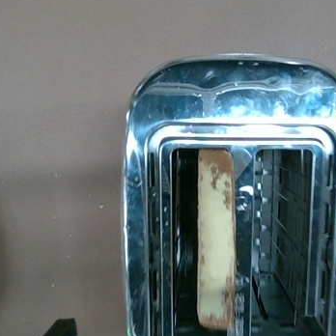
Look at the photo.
| required lateral move for the toaster at (150, 148) | left |
| required lateral move for the toast at (217, 240) | right |
| gripper advance to level with the toast at (217, 240) | 4.5 cm |
| the toaster at (150, 148) offset from the fingertips along pointing direction | 7.5 cm |
| Vertical end effector aim correction toward the toast at (217, 240) (wrist cam) | up |
